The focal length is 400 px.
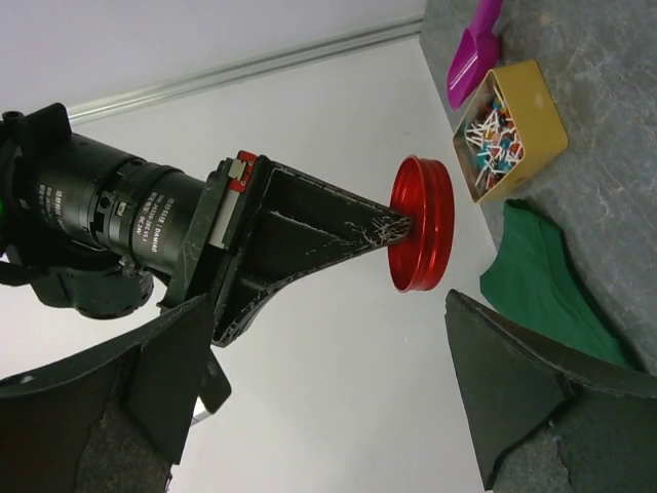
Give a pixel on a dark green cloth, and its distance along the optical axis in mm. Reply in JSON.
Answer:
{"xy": [539, 282], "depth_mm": 530}

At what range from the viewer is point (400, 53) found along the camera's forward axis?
0.807 metres

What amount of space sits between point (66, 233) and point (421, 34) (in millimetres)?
761

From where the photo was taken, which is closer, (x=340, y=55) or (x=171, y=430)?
(x=171, y=430)

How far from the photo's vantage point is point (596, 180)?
0.405 meters

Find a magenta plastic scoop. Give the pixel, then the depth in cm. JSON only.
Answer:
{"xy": [474, 51], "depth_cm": 51.0}

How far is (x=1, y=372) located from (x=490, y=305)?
87.1 centimetres

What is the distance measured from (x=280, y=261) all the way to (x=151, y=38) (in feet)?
2.167

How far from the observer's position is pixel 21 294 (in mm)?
740

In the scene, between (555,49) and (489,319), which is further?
(555,49)

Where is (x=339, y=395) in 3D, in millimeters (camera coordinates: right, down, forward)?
(8, 251, 681)

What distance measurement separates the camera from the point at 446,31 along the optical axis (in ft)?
2.179

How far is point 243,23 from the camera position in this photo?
0.700m

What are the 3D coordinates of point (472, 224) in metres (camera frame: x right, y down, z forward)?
(0.250, -0.043, 0.727)

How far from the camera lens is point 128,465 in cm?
8.5

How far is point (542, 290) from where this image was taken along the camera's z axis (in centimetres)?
52.6

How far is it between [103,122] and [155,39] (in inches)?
9.00

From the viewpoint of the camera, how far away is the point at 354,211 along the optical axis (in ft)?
0.707

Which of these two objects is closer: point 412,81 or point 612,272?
point 612,272
